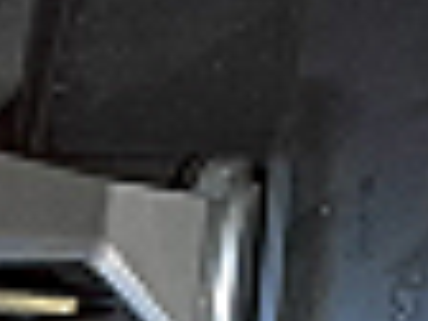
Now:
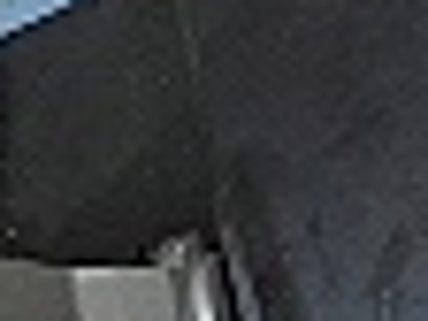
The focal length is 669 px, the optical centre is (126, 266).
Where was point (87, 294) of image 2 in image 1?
[120, 212]
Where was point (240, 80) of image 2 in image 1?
[347, 0]
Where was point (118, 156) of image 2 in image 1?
[192, 41]
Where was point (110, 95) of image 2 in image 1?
out of view
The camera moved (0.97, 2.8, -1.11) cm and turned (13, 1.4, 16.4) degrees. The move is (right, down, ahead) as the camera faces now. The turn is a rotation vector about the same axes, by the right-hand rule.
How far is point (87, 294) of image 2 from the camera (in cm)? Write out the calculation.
In image 1: (120, 212)
Lens distortion: small
Corrected for the turn = (120, 212) rotated by (-13, -1.4, -16.4) degrees = (110, 369)
Disparity in y = 369 - 294 = 75 px
Pixels from centre = 369 - 266 = 103 px
Depth = (focal length * move down - pixels from centre * move ahead) / disparity = (669 * 2.8 - 103 * (-1.11)) / 75 = (1873.2 - (-114.33)) / 75 = 1987.53 / 75 = 26.5 cm
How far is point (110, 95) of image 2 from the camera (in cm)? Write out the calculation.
In image 1: out of view, so can't triangulate
Estimated depth ≈ 53.0 cm
